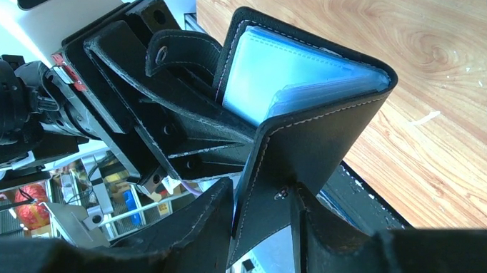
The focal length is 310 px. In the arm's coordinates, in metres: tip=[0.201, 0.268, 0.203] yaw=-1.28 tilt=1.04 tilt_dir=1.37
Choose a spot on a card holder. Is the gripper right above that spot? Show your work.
Card holder: pixel (306, 137)
Where the gripper would land: (467, 110)
Gap right in the image: about 0.033 m (as if seen from straight overhead; perspective puts the point's pixel left of the landing spot)
Gap up in the image: about 0.036 m (as if seen from straight overhead; perspective puts the point's pixel below the landing spot)
Image right, in the arm's axes = (cos(yaw), sin(yaw)) = (cos(-1.28), sin(-1.28)) = (0.287, -0.958)
Image up, in the arm's axes = (-sin(yaw), cos(yaw)) = (0.958, 0.287)
Move = gap right * image right + gap up * image up = 0.033 * (0.287, -0.958) + 0.036 * (0.958, 0.287) = (0.044, -0.021) m
New position = tip + move = (0.201, 0.268) + (0.044, -0.021) = (0.245, 0.247) m
Length of the move = sqrt(0.044^2 + (-0.021)^2) = 0.049 m
Lined up (within 0.02 m)? 0.049 >= 0.02, so no
